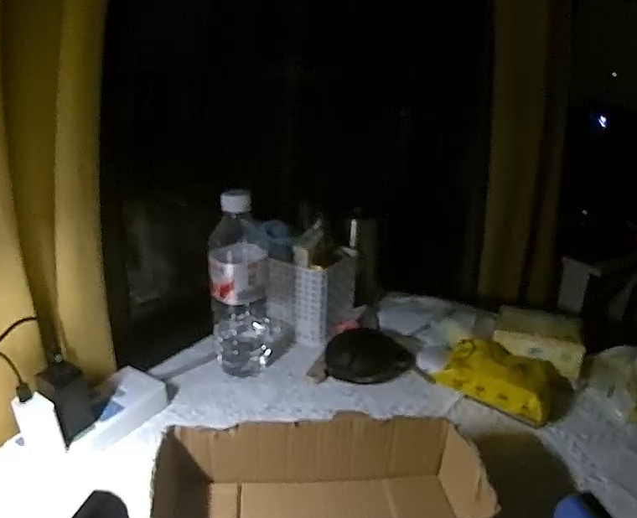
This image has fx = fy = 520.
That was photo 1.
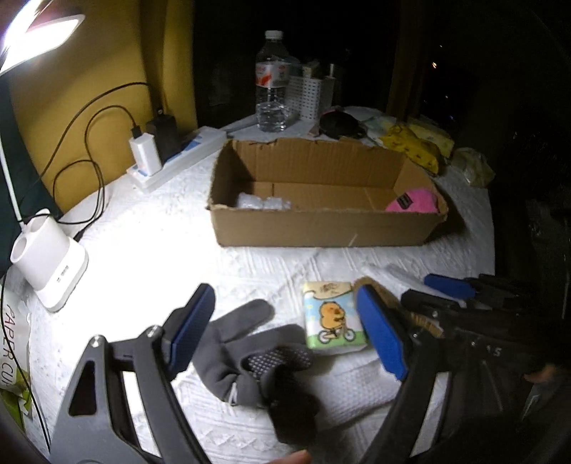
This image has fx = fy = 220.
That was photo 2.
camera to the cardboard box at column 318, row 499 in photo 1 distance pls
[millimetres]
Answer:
425 mm.
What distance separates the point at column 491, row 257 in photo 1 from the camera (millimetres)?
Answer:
1022 mm.
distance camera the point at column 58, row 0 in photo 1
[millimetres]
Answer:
351 mm.
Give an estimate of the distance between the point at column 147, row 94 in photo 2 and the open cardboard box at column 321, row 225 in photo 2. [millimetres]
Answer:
319 mm.
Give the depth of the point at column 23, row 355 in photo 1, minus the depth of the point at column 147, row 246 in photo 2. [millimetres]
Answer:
209 mm.
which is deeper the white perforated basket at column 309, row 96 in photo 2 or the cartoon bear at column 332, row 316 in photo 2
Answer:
The white perforated basket.
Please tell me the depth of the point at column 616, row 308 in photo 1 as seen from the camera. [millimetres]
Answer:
1601 mm.
